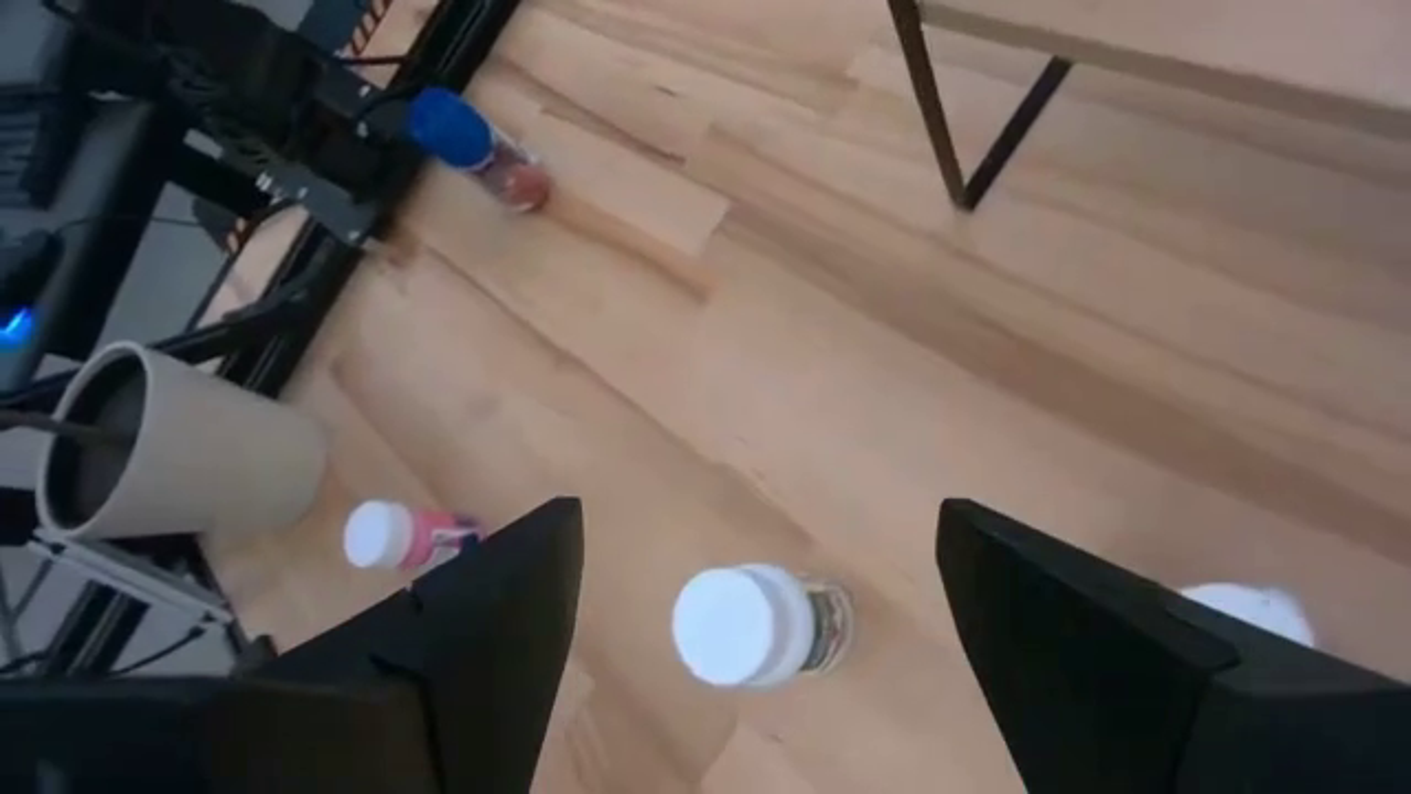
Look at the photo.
how wide the white-capped bottle is (inches)? about 1.8 inches
Tell me the distance from the camera to the white-capped bottle. [inches] about 10.5 inches
Compute the depth of the cardboard tube in camera coordinates. [inches] about 17.7 inches
